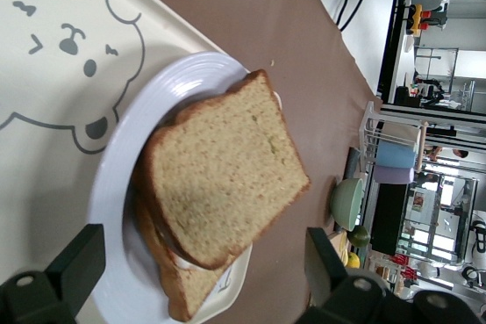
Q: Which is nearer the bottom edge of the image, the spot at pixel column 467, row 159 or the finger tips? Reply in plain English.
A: The finger tips are nearer the bottom of the image than the spot at pixel column 467, row 159.
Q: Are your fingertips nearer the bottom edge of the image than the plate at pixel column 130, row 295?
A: No.
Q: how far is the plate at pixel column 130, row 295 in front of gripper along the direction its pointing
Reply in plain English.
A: The gripper's remaining advance to be level with the plate at pixel column 130, row 295 is 5.4 centimetres.
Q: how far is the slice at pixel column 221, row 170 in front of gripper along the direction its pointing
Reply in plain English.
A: The gripper's remaining advance to be level with the slice at pixel column 221, row 170 is 8.4 centimetres.
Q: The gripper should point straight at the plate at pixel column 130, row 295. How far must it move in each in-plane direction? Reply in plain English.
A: The alignment correction needed for the plate at pixel column 130, row 295 in the gripper's frame is 5.4 centimetres to the left and 6.1 centimetres down.
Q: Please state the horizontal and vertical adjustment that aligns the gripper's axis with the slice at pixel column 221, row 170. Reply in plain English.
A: The end effector points straight at the slice at pixel column 221, row 170 after shifting 0.6 centimetres to the right and 1.6 centimetres up.
